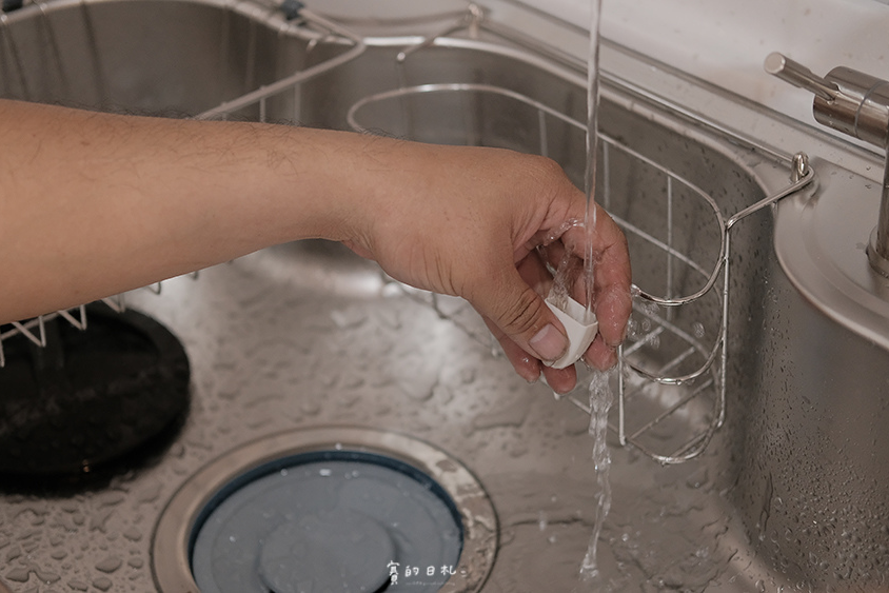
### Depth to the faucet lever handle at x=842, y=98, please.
82 cm

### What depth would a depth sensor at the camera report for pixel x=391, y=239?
81 cm

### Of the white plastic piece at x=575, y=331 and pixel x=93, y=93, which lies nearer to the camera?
the white plastic piece at x=575, y=331

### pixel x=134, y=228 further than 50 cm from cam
yep

